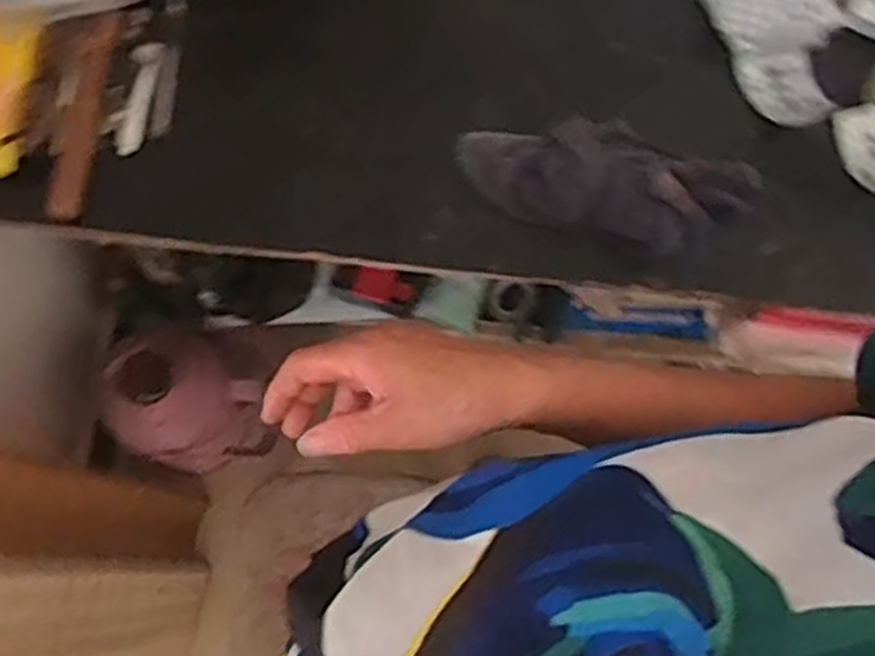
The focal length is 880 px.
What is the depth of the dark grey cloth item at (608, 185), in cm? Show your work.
Endpoints: (456, 139), (752, 208)
True span ≈ 24.5 cm
Span in the image = √((752 − 456)² + (208 − 139)²) = 304 px
Distance = focal length × true span ÷ span in the image = 880 × 24.5 ÷ 304 = 70.9 cm
